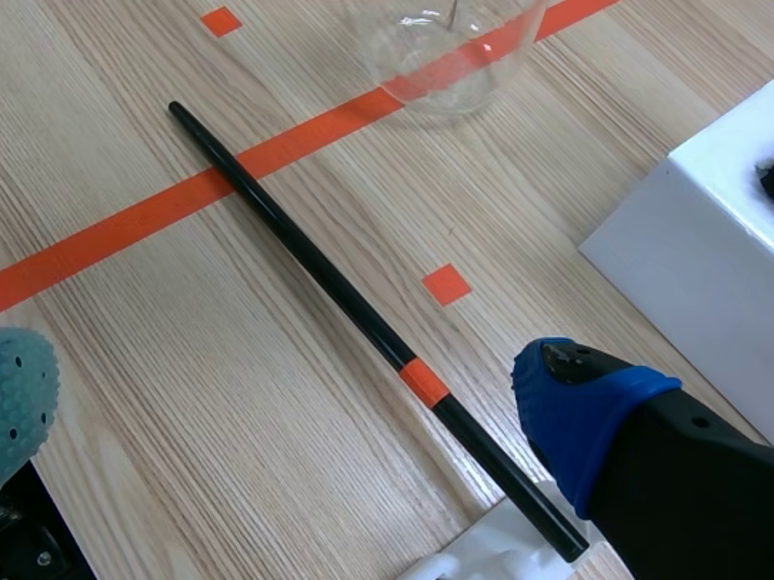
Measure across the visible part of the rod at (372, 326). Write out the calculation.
True size: about 30.1 cm
Endpoints: (170, 103), (580, 555)
Size in the image = sqrt((580 - 170)^2 + (555 - 103)^2) = 610 px
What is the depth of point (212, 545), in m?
0.234
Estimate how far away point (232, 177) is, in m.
0.293
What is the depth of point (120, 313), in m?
0.268
